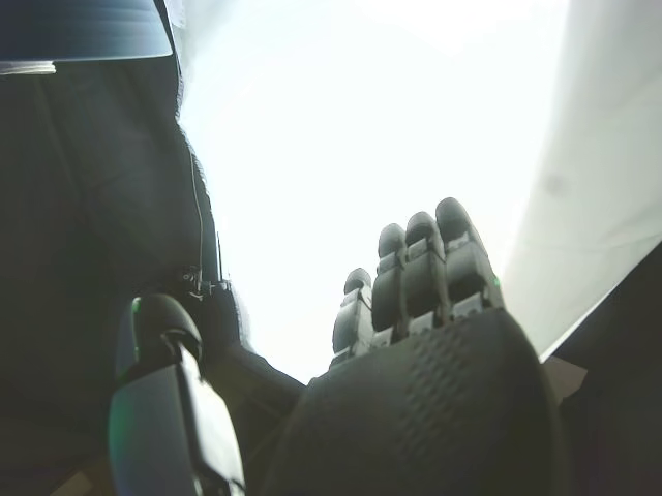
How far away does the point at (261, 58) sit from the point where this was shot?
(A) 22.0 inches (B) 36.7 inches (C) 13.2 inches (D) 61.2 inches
C
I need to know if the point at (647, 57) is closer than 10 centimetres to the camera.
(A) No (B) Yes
A
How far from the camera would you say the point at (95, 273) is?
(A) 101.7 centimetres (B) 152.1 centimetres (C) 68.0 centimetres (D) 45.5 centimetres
C
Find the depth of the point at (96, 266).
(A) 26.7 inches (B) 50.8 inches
A
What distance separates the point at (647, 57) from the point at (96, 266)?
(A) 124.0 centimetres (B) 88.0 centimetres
B
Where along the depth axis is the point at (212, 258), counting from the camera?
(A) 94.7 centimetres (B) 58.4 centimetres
B
